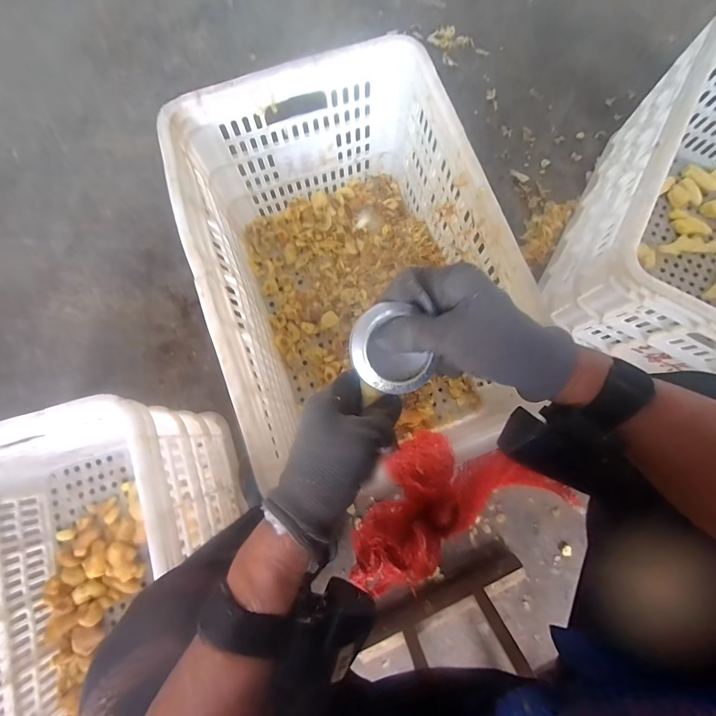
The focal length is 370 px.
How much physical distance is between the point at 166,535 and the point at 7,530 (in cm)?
39.0

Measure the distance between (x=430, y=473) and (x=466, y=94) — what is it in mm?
814

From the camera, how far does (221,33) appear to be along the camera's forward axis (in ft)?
2.74

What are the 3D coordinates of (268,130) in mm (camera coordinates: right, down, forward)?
(-131, -331, 539)

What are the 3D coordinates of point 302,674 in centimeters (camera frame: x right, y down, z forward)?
(-3.2, 18.0, 21.0)

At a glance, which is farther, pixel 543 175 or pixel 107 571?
pixel 543 175

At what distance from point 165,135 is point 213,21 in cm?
62.6

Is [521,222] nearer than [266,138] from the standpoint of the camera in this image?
No

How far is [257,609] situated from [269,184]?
62.4cm

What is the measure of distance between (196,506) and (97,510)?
0.29 metres

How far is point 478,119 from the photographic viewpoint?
77.9 centimetres

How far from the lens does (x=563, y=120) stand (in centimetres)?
78.1

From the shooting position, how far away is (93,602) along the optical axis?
0.57 metres

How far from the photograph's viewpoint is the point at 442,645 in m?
0.60

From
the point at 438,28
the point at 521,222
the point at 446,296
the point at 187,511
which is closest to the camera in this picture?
the point at 446,296

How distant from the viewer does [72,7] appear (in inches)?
33.76

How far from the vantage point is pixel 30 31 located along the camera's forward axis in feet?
2.77

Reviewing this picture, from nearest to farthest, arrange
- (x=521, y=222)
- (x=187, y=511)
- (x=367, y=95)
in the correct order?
(x=187, y=511), (x=367, y=95), (x=521, y=222)

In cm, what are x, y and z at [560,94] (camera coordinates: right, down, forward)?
(42.9, -55.9, 78.5)

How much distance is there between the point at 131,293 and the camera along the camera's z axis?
0.71m

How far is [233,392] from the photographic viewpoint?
0.40 m

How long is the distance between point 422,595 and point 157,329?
0.66 m

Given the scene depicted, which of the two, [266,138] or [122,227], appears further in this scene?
[122,227]
